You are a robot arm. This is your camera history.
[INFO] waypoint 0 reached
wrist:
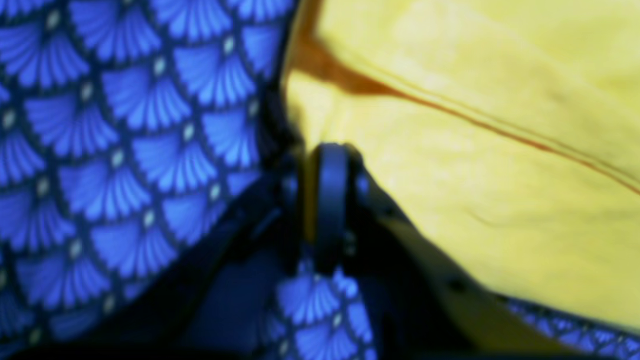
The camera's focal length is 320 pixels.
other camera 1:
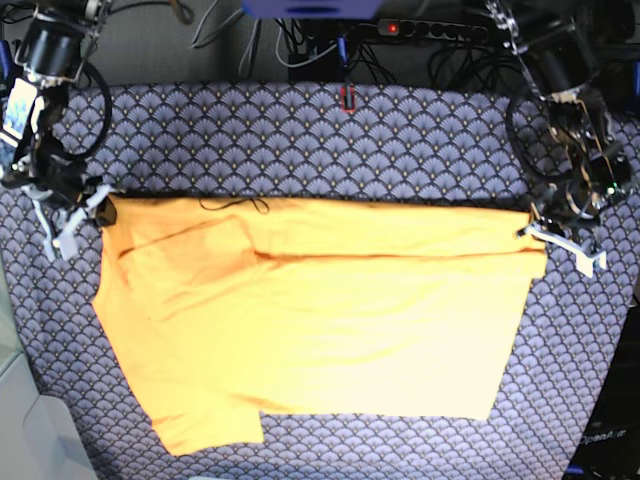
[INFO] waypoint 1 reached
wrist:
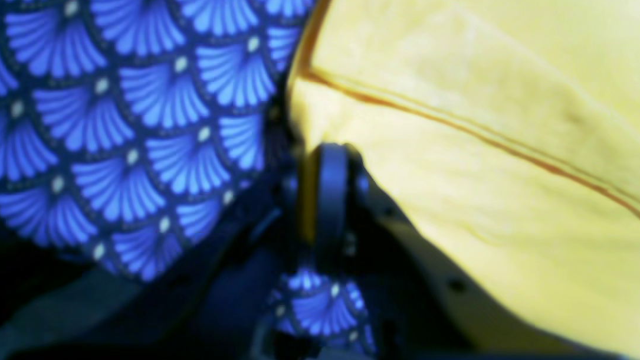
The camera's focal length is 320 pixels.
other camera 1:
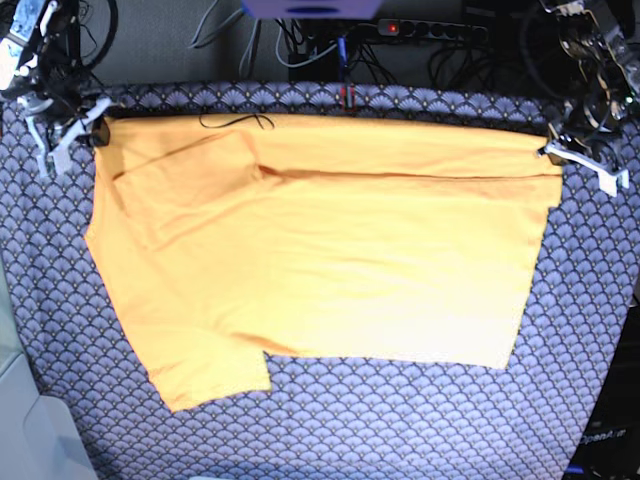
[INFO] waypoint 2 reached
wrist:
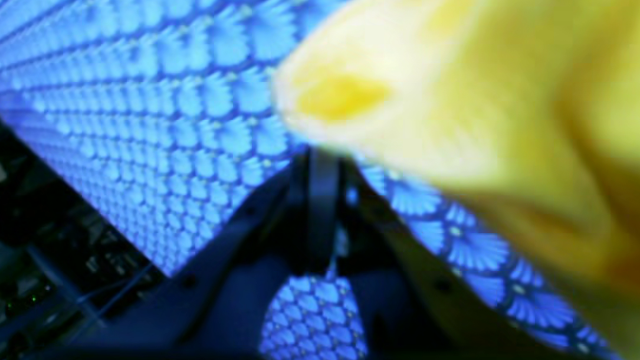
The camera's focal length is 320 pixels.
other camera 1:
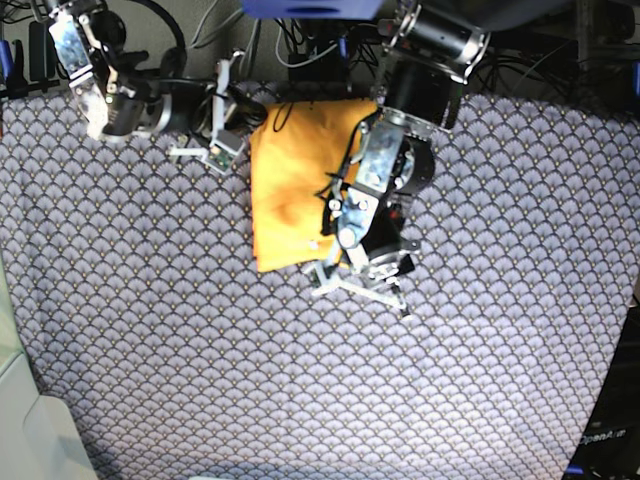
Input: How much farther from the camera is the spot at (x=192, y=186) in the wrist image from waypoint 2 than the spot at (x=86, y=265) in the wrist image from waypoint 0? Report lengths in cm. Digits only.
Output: 14.1
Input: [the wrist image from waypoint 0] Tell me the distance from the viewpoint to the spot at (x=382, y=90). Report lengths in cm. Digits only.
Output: 13.7
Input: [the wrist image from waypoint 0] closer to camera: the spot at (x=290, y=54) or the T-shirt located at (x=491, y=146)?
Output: spot at (x=290, y=54)
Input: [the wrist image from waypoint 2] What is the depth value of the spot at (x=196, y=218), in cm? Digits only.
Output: 29.7
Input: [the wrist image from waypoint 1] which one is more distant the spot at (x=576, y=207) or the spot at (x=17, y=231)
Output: spot at (x=576, y=207)
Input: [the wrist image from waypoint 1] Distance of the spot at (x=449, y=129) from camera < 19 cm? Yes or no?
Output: yes
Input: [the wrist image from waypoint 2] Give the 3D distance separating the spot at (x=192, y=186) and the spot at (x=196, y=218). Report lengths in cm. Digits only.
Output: 4.6
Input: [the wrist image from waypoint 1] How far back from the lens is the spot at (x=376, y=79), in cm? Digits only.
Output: 13.0
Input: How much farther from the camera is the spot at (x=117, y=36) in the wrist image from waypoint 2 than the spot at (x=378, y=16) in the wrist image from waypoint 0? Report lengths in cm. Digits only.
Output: 7.1
